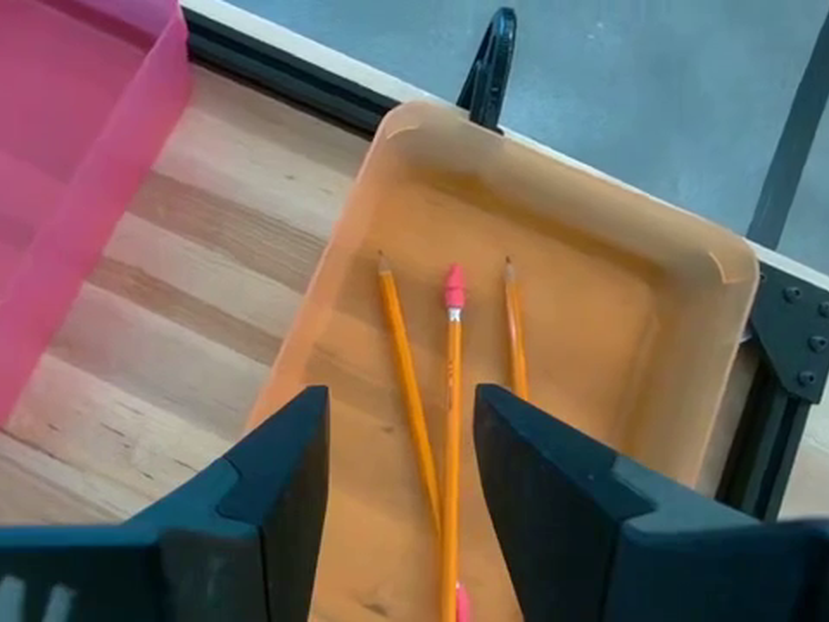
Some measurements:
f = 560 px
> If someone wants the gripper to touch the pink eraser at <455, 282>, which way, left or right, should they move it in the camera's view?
right
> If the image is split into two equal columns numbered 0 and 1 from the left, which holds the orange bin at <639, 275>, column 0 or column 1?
column 1
